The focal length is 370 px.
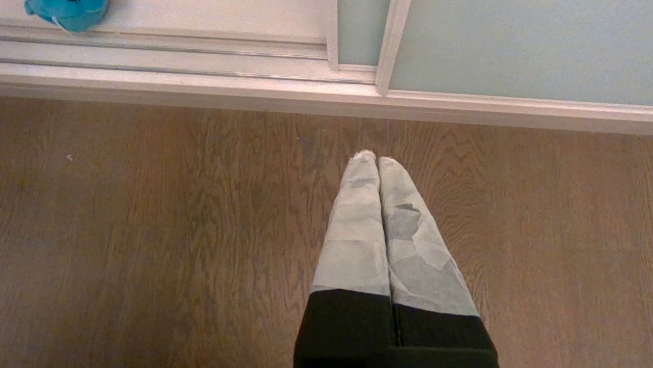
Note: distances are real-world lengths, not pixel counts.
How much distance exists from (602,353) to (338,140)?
60.4 cm

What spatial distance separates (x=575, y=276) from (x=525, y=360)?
7.04 inches

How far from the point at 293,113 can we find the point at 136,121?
0.30m

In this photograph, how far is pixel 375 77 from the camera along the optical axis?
1.997 feet

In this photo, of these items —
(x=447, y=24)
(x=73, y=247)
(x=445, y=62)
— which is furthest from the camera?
(x=73, y=247)

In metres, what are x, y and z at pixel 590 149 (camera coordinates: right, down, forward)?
(0.513, -0.067, 0.694)

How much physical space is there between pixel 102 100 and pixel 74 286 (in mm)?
339

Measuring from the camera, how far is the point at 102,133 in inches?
27.50

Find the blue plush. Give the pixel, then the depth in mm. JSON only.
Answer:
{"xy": [67, 0], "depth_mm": 585}

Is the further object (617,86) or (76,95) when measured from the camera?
(76,95)

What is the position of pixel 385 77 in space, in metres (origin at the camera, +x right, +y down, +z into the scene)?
(0.091, -0.164, 0.570)

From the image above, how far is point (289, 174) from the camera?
68.2 centimetres

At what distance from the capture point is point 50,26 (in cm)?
66.3

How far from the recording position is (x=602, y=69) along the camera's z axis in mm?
508

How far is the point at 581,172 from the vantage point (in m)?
0.69

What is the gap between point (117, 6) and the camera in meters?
0.66

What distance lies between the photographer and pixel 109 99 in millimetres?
700

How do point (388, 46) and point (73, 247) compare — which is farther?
point (73, 247)
